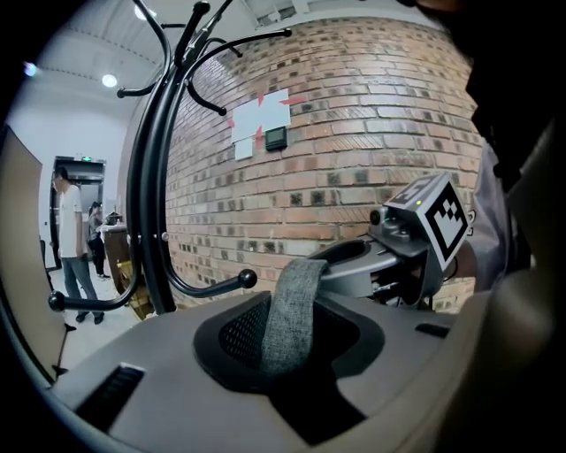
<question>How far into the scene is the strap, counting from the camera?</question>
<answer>Around 91 millimeters</answer>
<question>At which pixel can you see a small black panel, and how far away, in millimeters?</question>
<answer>(x=276, y=138), 454 millimeters</answer>
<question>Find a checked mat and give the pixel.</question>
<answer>I can't see the checked mat here.</answer>
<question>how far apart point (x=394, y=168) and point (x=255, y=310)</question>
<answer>Around 508 millimeters</answer>
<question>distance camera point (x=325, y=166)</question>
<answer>Around 411 millimeters</answer>
